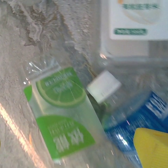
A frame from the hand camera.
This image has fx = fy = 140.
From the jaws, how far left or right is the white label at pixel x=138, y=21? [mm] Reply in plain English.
68mm to the right, roughly.
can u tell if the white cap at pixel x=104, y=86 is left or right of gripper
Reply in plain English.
Confirmed: right.
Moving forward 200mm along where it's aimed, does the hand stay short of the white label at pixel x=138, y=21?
no
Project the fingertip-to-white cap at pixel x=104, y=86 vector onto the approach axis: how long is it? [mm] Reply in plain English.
Approximately 49mm.
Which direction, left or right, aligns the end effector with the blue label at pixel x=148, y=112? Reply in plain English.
Right, judging by the image.
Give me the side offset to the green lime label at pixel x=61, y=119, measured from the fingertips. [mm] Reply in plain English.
Maybe 4mm to the left.
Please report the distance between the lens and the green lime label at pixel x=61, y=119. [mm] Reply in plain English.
121mm from the camera.
